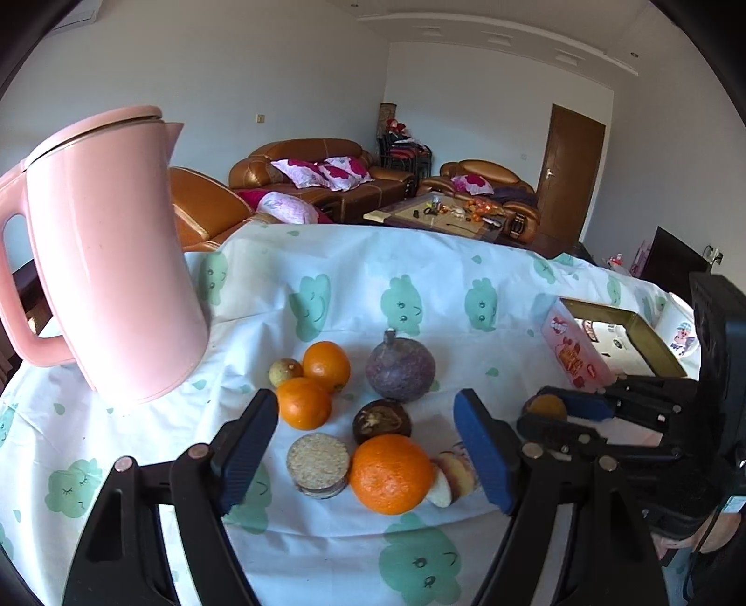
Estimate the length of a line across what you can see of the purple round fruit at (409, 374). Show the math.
True size: about 4.9 cm
Opposite edges: (370, 354), (431, 385)
Size in pixels = sqrt((431 - 370)^2 + (385 - 354)^2) = 68 px
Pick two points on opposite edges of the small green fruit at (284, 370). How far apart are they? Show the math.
True size: about 2.6 cm
Opposite edges: (268, 378), (300, 363)
Size in pixels = sqrt((300 - 268)^2 + (378 - 363)^2) = 35 px
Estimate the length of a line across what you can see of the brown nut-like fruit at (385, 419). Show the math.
True size: about 3.7 cm
Opposite edges: (352, 425), (408, 415)
Size in pixels = sqrt((408 - 352)^2 + (425 - 415)^2) = 57 px
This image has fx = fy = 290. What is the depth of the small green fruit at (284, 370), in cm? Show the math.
Distance = focal length * true size / size in pixels = 290 * 2.6 / 35 = 21.5 cm
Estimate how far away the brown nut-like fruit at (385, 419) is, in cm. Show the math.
Distance = focal length * true size / size in pixels = 290 * 3.7 / 57 = 18.8 cm
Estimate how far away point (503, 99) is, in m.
2.881
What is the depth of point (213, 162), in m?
1.917
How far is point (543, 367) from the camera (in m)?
0.254
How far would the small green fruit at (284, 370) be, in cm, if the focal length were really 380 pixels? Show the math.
Distance = focal length * true size / size in pixels = 380 * 2.6 / 35 = 28.2 cm
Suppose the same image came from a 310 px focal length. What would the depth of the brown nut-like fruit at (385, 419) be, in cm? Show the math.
Distance = focal length * true size / size in pixels = 310 * 3.7 / 57 = 20.1 cm
